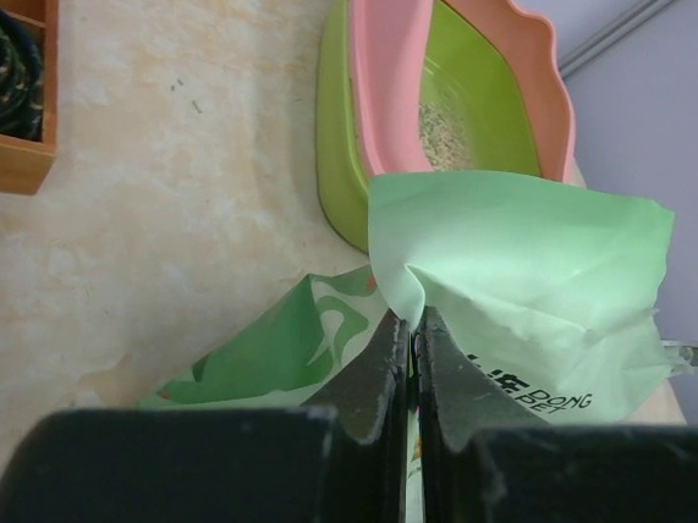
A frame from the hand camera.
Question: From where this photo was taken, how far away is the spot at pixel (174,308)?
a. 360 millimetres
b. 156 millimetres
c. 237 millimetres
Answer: a

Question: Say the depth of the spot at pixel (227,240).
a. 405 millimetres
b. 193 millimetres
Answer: a

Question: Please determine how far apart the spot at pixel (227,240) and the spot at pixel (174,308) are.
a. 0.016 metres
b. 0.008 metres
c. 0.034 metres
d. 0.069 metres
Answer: d

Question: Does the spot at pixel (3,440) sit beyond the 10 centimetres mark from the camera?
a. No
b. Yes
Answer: b

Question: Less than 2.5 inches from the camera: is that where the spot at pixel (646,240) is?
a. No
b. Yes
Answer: a

